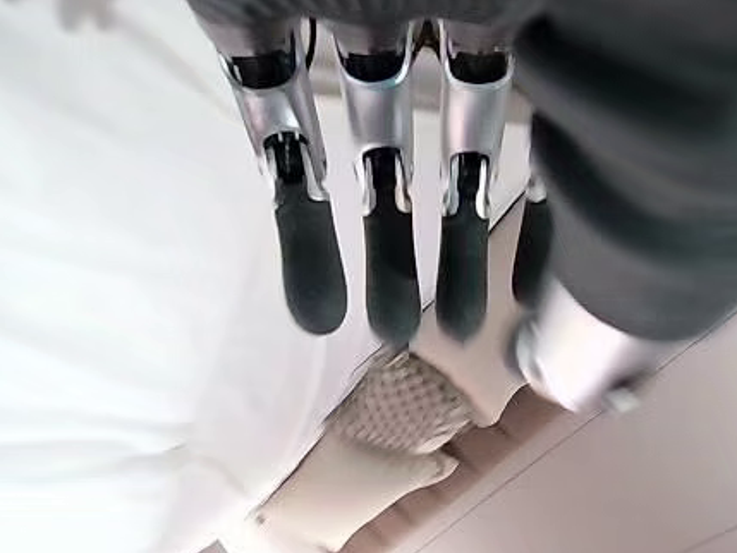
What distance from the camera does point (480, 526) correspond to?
50.06 inches

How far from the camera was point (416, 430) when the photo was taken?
1.112 metres

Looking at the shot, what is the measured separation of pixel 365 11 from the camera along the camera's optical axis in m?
0.096

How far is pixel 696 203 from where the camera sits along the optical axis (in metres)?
0.079

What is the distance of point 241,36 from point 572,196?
0.079 metres

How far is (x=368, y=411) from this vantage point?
110.3 centimetres

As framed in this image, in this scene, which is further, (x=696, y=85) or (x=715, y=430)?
(x=715, y=430)

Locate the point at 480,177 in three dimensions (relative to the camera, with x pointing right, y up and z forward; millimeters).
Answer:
(39, 34, 189)

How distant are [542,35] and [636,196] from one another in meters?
0.029

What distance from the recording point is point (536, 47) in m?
0.079

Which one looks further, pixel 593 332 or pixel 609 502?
pixel 609 502

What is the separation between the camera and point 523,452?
1.182 metres

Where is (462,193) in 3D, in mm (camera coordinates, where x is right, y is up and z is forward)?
(33, 29, 190)

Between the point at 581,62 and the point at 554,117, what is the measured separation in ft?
0.040

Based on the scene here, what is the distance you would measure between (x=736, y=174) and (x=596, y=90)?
22 millimetres

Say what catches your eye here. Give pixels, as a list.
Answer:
- pillow (349, 497)
- patterned cushion (408, 407)
- duvet (6, 304)

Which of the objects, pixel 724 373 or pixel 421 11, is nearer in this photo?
pixel 421 11

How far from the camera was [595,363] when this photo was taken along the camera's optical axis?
0.179m
